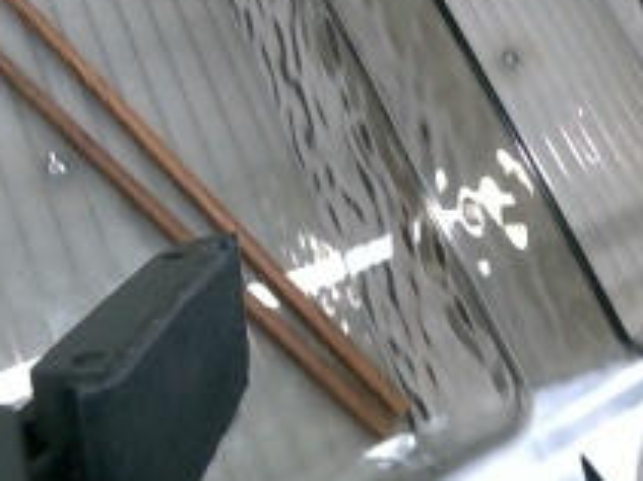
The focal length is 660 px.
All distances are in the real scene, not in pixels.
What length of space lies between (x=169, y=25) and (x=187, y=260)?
0.188m

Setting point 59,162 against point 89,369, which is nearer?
point 89,369

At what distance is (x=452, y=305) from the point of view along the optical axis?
16.5 cm

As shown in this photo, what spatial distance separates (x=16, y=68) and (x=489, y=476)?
207mm

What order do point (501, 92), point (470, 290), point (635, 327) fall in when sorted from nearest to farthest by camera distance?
point (470, 290)
point (635, 327)
point (501, 92)

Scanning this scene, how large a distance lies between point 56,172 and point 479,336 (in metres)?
0.146

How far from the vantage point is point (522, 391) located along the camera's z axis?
14.9 centimetres

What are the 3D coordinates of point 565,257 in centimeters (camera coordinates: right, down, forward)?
(6.4, 0.5, 16.7)

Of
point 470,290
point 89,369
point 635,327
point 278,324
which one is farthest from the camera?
point 635,327

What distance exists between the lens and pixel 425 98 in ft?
0.680

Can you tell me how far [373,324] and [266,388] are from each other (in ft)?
0.129

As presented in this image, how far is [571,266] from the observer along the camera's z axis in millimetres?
166

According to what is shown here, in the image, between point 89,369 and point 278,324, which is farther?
point 278,324

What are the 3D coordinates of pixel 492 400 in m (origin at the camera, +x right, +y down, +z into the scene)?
(0.043, 0.040, 0.161)

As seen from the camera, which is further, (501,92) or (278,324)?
(501,92)

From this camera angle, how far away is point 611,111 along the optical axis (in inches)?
11.17

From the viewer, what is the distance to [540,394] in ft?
0.756

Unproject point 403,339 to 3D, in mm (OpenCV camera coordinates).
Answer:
(26, 31, 204)

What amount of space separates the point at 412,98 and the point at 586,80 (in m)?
0.119

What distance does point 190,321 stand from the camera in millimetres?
82

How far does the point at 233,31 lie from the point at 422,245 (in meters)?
0.134

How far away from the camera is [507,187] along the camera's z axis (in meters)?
0.181

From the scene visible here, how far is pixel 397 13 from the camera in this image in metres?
0.204
